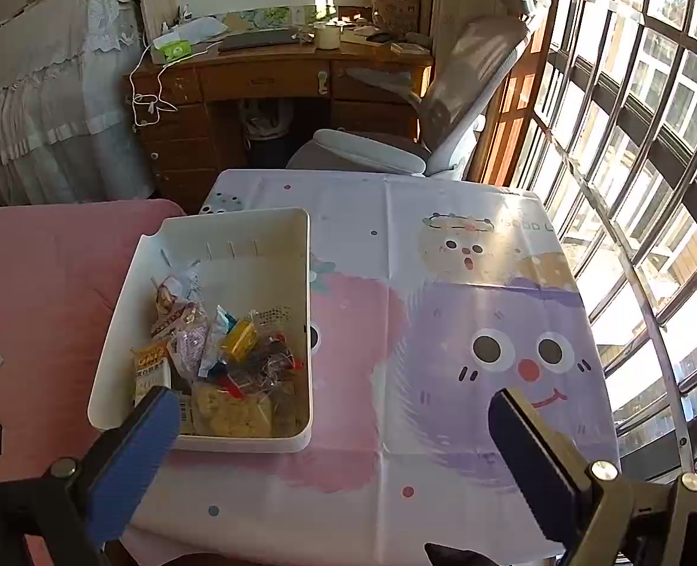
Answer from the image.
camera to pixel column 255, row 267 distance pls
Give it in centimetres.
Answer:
Pixel column 255, row 267 sits 54.5 centimetres from the camera.
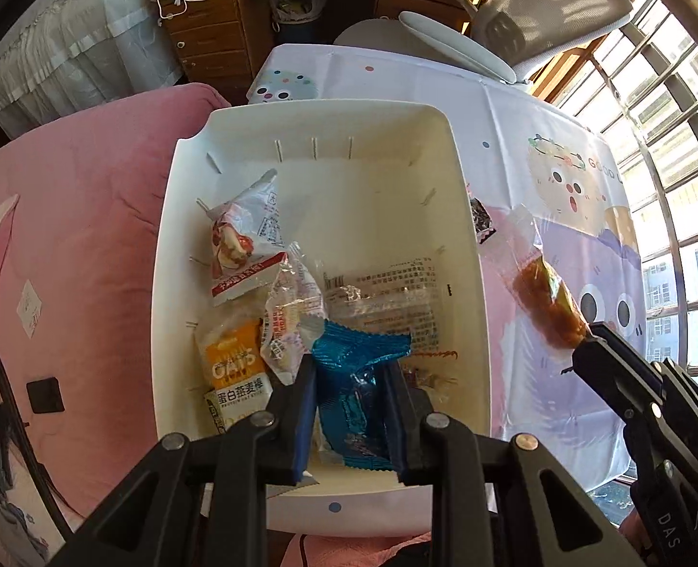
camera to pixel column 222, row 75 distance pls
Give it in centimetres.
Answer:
Pixel column 222, row 75 sits 101.9 centimetres from the camera.
